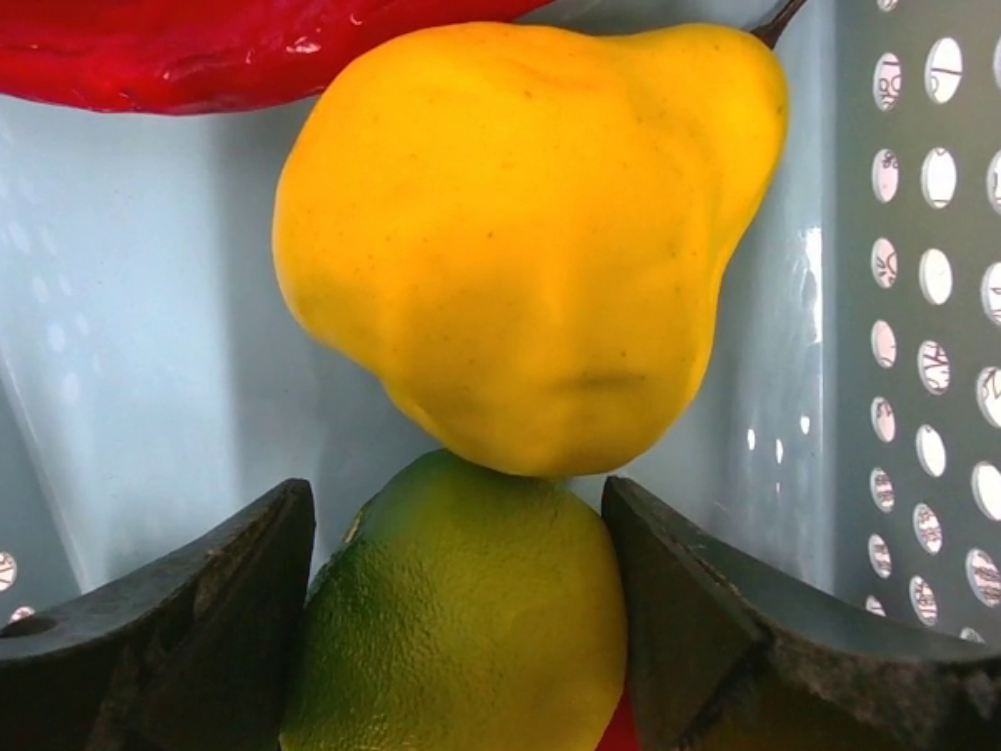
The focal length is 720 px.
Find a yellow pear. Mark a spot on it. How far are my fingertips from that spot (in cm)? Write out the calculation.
Where the fingertips would meet: pixel (457, 496), depth ≈ 14.9 cm
Yellow pear: pixel (530, 167), depth ≈ 8.7 cm
Ahead = object depth - fingertip depth = 8.7 - 14.9 = -6.2 cm
Right of the fingertips ≈ 0.9 cm
Down from the fingertips ≈ -4.8 cm
Total distance = sqrt(ahead^2 + right^2 + down^2) = sqrt((-6.2)^2 + 0.9^2 + (-4.8)^2) = 7.9 cm
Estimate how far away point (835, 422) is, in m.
0.16
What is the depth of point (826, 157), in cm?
14.3
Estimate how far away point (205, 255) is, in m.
0.16
